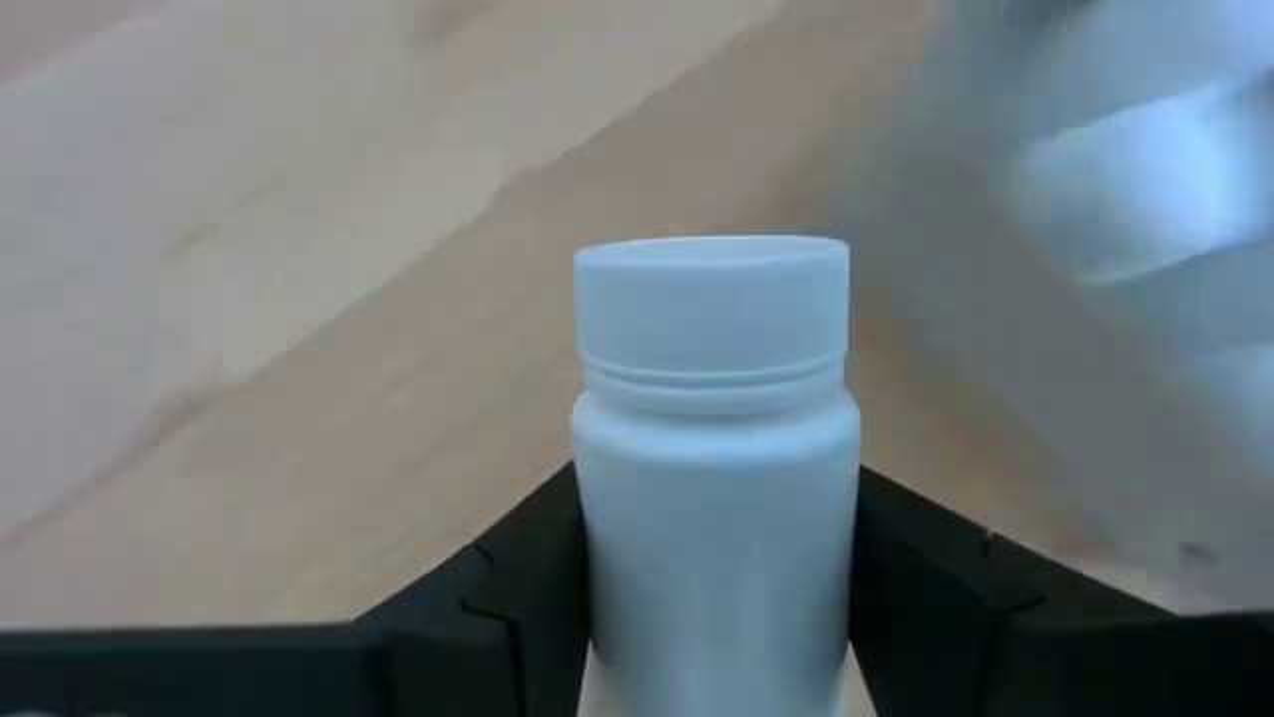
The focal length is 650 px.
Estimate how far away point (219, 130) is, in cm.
17.1
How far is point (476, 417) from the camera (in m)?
0.178
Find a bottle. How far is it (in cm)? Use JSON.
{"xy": [713, 425], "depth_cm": 7.6}
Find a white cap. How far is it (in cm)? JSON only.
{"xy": [705, 309], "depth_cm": 7.3}
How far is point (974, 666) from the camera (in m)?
0.062
